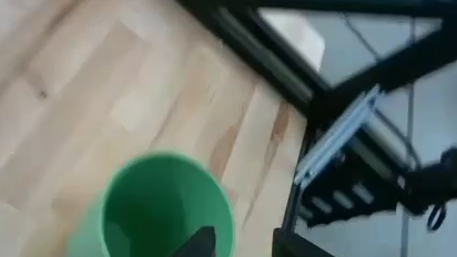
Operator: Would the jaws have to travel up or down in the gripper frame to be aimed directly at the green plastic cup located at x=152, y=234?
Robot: down
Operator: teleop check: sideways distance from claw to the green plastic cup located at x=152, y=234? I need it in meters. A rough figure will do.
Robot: left: 0.06 m
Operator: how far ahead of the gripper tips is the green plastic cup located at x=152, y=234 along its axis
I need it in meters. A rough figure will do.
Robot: 0.17 m
